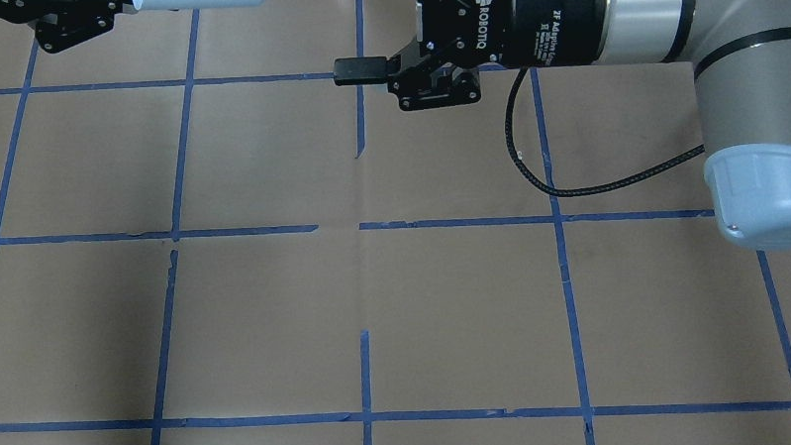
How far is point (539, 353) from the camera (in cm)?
80.3
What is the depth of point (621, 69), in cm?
95.6
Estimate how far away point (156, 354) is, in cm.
82.8
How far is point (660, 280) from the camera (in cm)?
83.3
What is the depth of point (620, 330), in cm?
81.2
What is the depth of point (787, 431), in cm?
75.5
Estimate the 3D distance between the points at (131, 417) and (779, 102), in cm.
70.3
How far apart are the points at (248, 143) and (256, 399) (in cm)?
34.9
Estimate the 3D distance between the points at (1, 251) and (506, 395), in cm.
66.1
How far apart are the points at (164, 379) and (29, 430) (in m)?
0.163
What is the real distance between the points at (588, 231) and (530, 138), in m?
0.150
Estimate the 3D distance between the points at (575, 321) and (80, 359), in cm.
59.2
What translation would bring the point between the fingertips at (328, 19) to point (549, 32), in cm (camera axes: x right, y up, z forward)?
13.5, -2.1, -4.3
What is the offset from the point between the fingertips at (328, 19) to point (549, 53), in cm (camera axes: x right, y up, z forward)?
13.9, -3.1, -3.0
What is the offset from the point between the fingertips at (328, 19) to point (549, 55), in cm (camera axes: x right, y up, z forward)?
13.9, -3.1, -2.9
